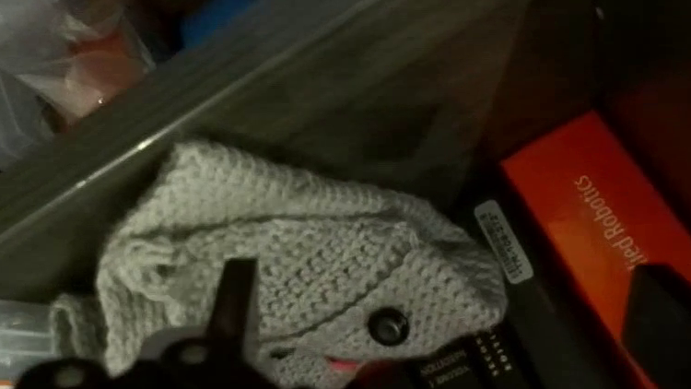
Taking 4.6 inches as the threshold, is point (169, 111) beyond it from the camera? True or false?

true

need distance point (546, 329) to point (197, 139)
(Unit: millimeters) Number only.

189

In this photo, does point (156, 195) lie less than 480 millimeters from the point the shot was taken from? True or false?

true

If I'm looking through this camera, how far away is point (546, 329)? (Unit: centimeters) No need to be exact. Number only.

31

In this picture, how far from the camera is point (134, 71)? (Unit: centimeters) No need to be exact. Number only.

38

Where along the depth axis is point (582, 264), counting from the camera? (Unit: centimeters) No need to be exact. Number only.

30

